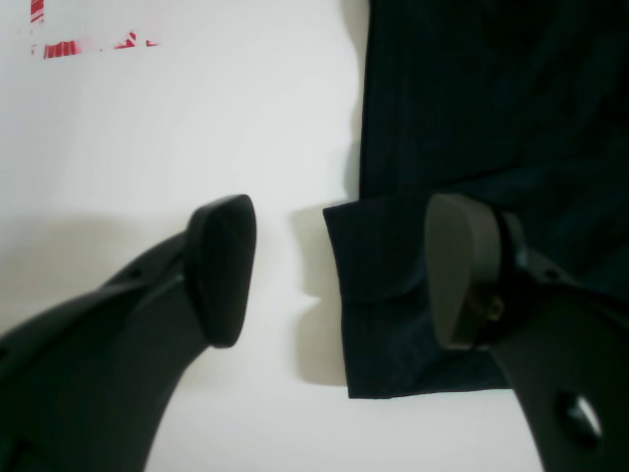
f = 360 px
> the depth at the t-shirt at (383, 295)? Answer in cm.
17.9 centimetres
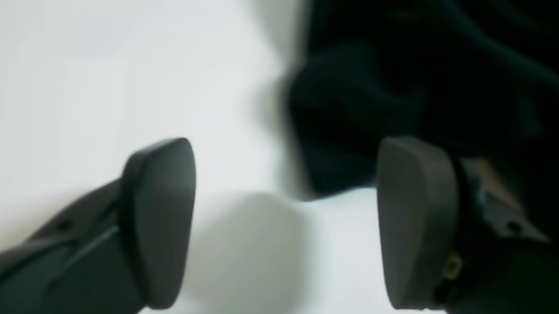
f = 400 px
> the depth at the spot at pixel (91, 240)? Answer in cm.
7.5 centimetres
